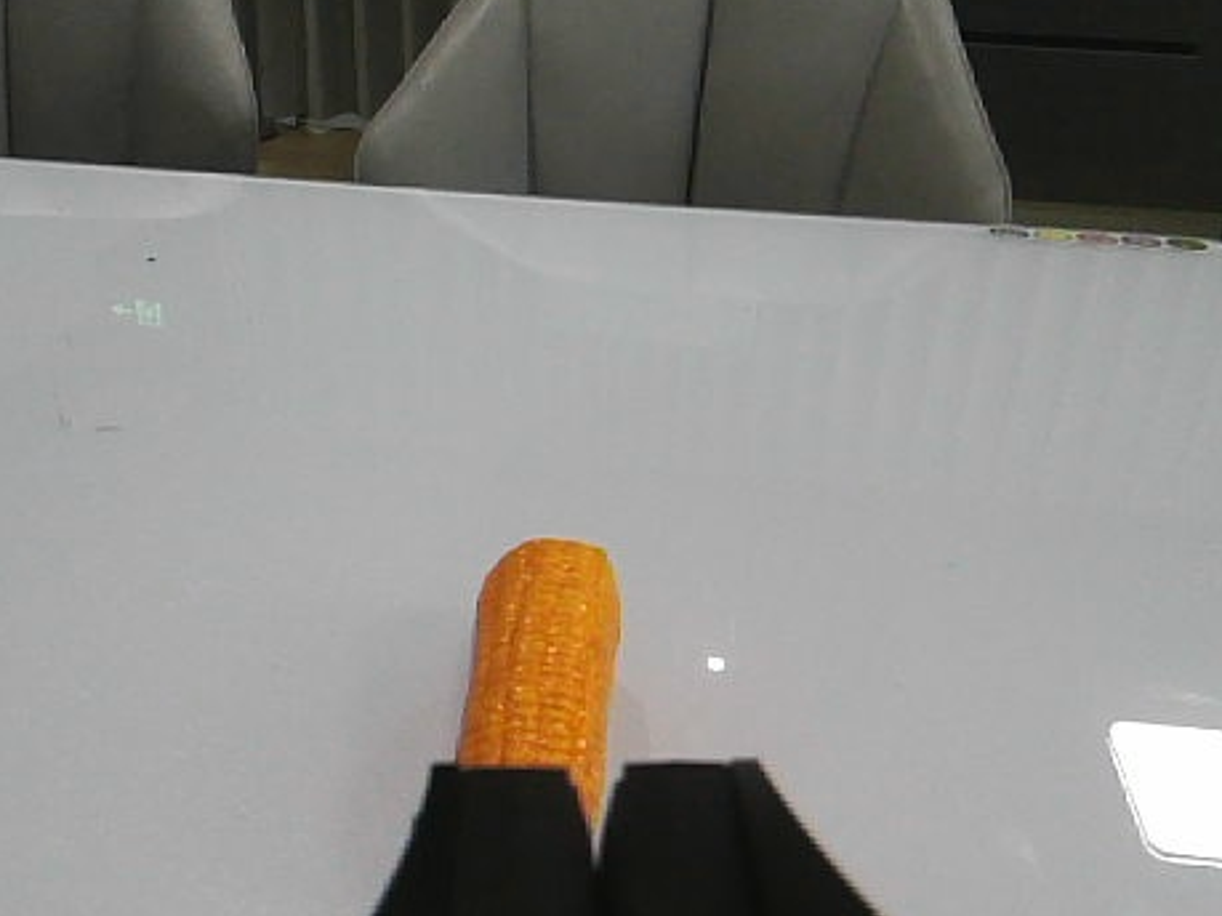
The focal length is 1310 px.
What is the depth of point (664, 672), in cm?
42.2
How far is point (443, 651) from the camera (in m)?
0.427
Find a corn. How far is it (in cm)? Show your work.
Pixel: (539, 653)
Endpoints: (473, 670), (616, 688)
Apparent span = √((616 - 473)² + (688 - 670)²) = 144 px
Real span ≈ 3.9 cm
Distance = focal length × real span / apparent span = 1310 × 3.9 / 144 = 35.5 cm
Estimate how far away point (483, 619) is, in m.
0.376
